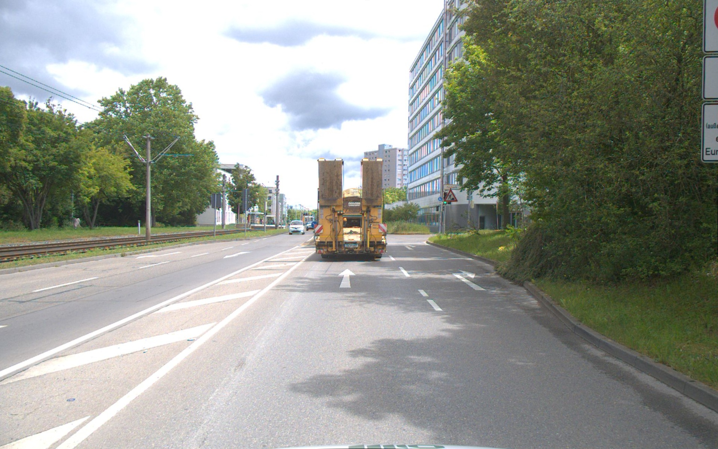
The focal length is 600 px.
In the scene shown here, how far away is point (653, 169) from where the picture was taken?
9782mm

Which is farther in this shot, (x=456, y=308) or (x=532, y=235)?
(x=532, y=235)

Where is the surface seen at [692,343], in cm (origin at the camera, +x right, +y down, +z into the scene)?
(380, 136, 701)

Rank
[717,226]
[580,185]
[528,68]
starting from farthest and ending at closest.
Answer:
1. [580,185]
2. [528,68]
3. [717,226]

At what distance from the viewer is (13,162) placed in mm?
35348

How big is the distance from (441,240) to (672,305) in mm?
24031

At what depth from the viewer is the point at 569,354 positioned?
707 centimetres

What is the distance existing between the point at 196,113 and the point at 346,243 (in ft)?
200

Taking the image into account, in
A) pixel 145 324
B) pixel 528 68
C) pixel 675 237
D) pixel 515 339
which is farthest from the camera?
pixel 528 68

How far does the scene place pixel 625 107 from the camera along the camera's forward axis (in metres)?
10.8

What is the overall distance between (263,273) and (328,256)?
6.63 m

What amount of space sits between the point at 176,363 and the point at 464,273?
36.4 ft

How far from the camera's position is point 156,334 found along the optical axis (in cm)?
779

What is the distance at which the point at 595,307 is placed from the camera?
931 cm

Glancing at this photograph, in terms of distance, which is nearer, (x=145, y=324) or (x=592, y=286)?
(x=145, y=324)

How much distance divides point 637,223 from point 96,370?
31.5ft

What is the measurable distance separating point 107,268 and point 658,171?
584 inches

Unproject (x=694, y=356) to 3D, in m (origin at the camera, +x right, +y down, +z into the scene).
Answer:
(3.40, 1.33, 6.22)

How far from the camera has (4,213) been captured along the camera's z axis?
54.9 metres

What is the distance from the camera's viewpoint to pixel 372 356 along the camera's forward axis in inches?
269

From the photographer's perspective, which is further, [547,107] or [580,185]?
[580,185]

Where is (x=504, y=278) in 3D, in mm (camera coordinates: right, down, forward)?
(3512, 1377, 15156)

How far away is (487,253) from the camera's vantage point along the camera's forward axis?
21301 millimetres
